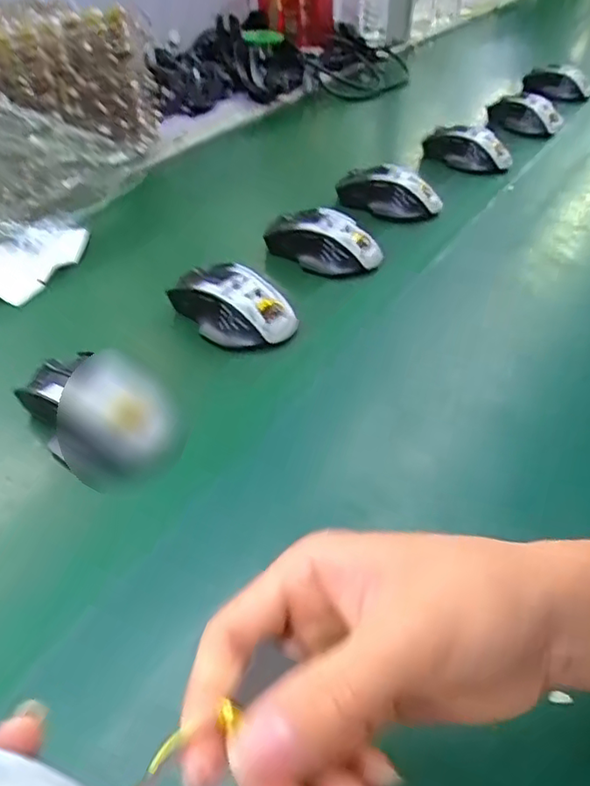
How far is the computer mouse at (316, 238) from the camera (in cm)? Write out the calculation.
Endpoints: (276, 218), (377, 268)
Physical size ~ 10.6 cm
Size in the image = sqrt((377 - 276)**2 + (268 - 218)**2) = 113 px
Focal length ~ 610 px
Distance from the camera = focal length * physical size / size in the image = 610 * 10.6 / 113 = 57.2 cm
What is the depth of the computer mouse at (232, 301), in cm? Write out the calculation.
Endpoints: (172, 305), (292, 305)
Physical size ~ 9.7 cm
Size in the image = 292 - 172 = 120 px
Distance from the camera = focal length * physical size / size in the image = 610 * 9.7 / 120 = 49.3 cm
